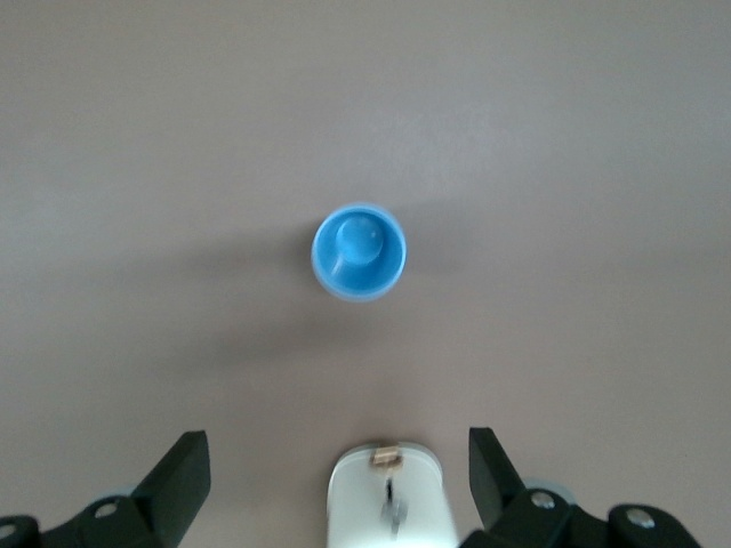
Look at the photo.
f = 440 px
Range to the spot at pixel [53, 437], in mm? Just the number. 528
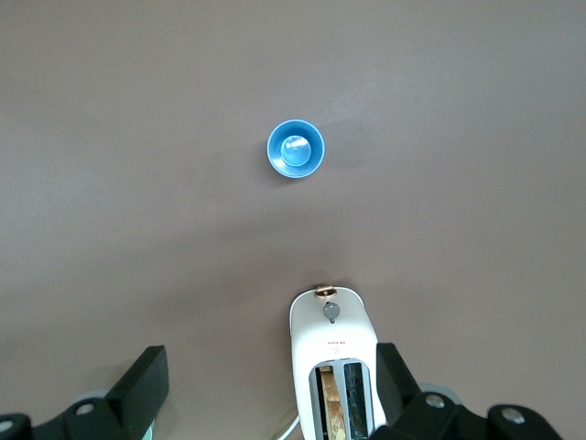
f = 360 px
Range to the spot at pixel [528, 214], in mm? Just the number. 617
